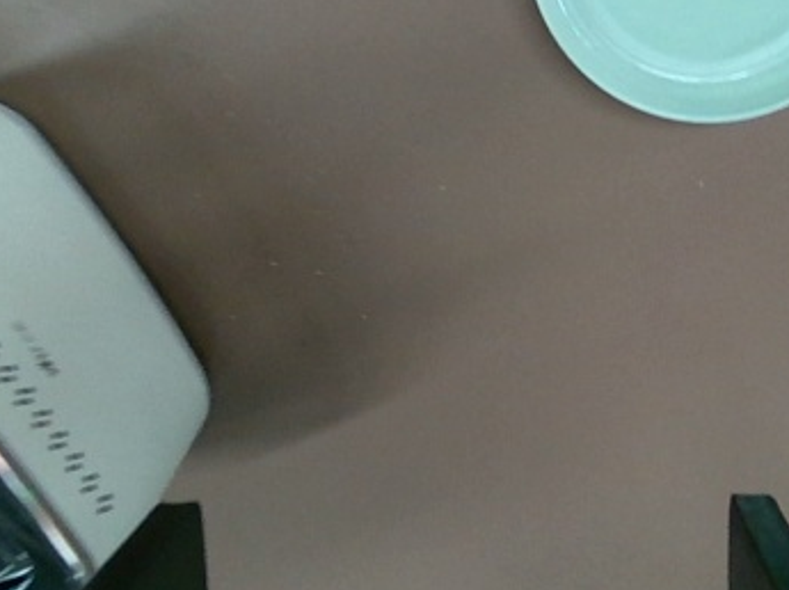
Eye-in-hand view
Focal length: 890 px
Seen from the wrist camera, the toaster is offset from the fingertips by 222 mm left.
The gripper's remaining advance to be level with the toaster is 219 mm.
